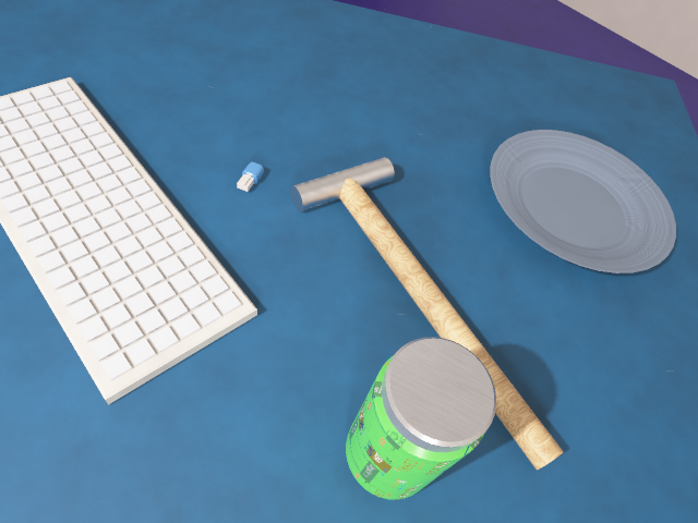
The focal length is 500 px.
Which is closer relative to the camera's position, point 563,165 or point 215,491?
point 215,491

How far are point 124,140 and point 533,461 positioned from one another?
1.609 feet

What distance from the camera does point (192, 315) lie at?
40.6 cm

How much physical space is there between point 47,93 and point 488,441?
21.55 inches

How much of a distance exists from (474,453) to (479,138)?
0.384 meters

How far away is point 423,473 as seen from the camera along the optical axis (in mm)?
292

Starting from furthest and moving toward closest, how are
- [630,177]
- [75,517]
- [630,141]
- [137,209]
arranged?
1. [630,141]
2. [630,177]
3. [137,209]
4. [75,517]

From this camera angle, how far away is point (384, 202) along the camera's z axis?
20.91 inches

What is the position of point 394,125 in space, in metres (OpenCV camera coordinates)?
(0.055, -0.165, 0.607)

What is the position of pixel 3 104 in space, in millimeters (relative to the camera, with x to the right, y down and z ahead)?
(-348, -159, 504)

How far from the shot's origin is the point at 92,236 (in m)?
0.430

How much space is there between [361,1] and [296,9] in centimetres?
160.0

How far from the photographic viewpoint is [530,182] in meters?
0.580

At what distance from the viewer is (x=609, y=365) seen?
1.498ft

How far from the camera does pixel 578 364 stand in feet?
1.483

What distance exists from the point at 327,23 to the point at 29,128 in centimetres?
41.9

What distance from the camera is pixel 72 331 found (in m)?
0.382

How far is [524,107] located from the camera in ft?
2.206

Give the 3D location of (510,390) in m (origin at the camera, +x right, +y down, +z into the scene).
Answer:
(0.129, 0.103, 0.398)

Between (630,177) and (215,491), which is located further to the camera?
(630,177)

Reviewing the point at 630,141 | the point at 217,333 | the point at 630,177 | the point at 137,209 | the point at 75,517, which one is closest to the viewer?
the point at 75,517

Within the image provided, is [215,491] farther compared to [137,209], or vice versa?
[137,209]

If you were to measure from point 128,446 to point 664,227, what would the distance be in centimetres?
56.5
